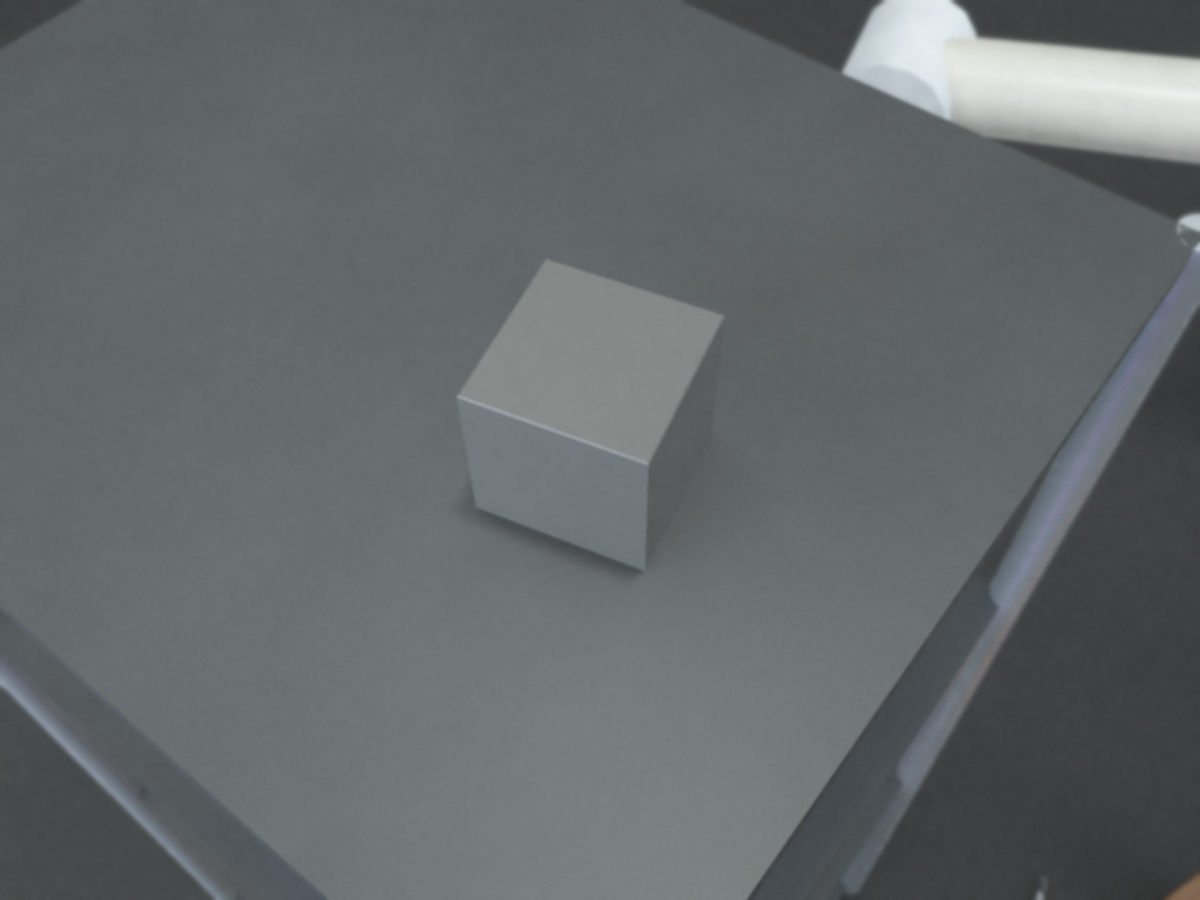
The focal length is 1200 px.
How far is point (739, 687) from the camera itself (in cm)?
22.1

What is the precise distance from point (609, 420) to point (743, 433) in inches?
2.07

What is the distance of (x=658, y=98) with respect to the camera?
0.32m

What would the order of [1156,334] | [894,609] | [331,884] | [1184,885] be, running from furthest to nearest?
[1184,885], [1156,334], [894,609], [331,884]

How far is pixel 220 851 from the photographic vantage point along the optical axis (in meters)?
0.38

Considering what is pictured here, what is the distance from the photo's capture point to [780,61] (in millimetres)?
327

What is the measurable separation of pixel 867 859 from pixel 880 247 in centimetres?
48.3

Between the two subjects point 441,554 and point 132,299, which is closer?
point 441,554

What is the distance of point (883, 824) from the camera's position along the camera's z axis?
0.62 metres

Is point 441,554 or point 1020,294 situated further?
point 1020,294

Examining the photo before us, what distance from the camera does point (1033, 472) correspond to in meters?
0.25

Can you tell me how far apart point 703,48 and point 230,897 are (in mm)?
594

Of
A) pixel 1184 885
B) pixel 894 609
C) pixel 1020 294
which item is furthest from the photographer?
pixel 1184 885

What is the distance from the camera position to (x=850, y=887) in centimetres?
71.8

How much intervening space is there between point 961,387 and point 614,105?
0.12 meters

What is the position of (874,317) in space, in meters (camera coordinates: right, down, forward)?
(0.062, -0.030, 0.273)

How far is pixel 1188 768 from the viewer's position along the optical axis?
0.77 meters

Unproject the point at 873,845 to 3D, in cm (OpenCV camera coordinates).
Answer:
(14.8, 21.5, 65.2)

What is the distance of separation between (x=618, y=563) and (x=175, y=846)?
49.3cm

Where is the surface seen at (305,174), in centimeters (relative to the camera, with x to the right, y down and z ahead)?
(-7.4, -7.0, 30.3)

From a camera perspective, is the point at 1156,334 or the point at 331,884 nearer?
the point at 331,884

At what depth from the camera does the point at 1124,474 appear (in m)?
0.90

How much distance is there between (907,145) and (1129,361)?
83mm
